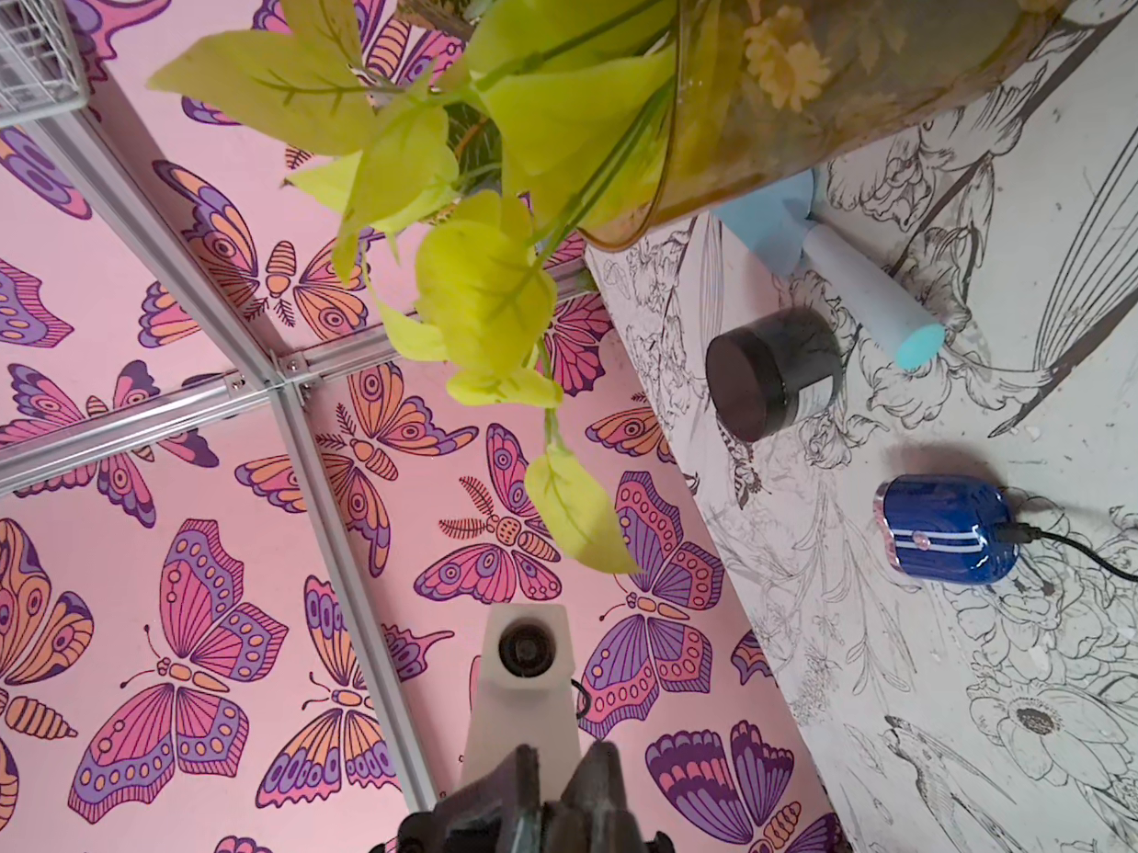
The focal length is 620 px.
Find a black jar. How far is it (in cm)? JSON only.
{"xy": [776, 359], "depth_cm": 37.9}
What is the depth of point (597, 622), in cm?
75.1
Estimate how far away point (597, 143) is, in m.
0.185
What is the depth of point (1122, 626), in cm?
28.1
